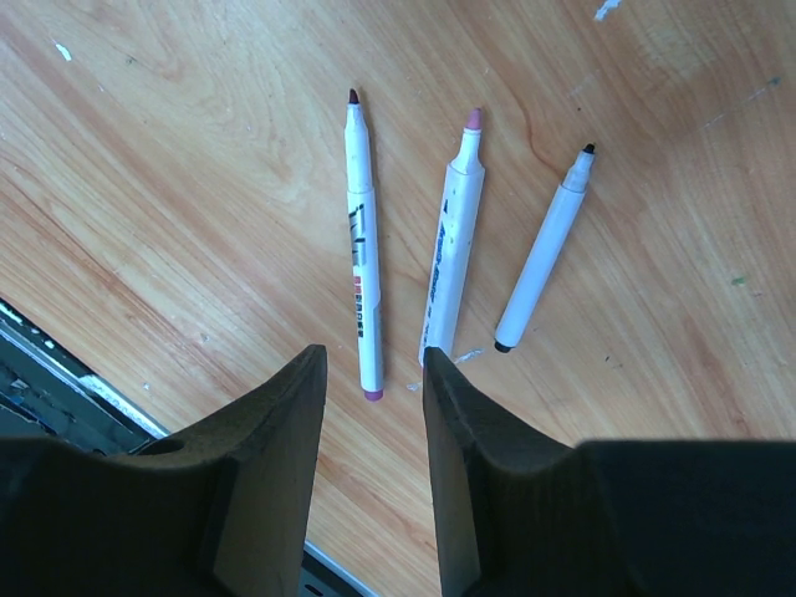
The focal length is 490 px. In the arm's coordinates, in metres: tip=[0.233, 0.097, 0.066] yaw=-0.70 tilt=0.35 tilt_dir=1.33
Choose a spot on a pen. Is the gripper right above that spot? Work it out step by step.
Pen: pixel (357, 142)
Spot straight below the gripper: (400, 274)
Gap right in the image ~ -0.013 m
Gap up in the image ~ 0.054 m
Image right, in the arm's axes = (cos(yaw), sin(yaw)) = (cos(-0.70), sin(-0.70)) = (0.765, -0.644)
Image up, in the arm's axes = (-sin(yaw), cos(yaw)) = (0.644, 0.765)
Move = gap right * image right + gap up * image up = -0.013 * (0.765, -0.644) + 0.054 * (0.644, 0.765) = (0.025, 0.050) m
Target = tip + move = (0.233, 0.097) + (0.025, 0.050) = (0.258, 0.147) m
Length of the move = sqrt(0.025**2 + 0.050**2) = 0.056 m
Lined up (within 0.02 m)? 0.056 >= 0.02, so no
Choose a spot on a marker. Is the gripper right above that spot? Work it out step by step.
Marker: pixel (570, 193)
Spot straight below the gripper: (400, 274)
Gap right in the image ~ 0.057 m
Gap up in the image ~ 0.041 m
Image right, in the arm's axes = (cos(yaw), sin(yaw)) = (cos(-0.70), sin(-0.70)) = (0.765, -0.644)
Image up, in the arm's axes = (-sin(yaw), cos(yaw)) = (0.644, 0.765)
Move = gap right * image right + gap up * image up = 0.057 * (0.765, -0.644) + 0.041 * (0.644, 0.765) = (0.070, -0.005) m
Target = tip + move = (0.233, 0.097) + (0.070, -0.005) = (0.303, 0.092) m
Length of the move = sqrt(0.070**2 + (-0.005)**2) = 0.070 m
Lined up (within 0.02 m)? 0.070 >= 0.02, so no
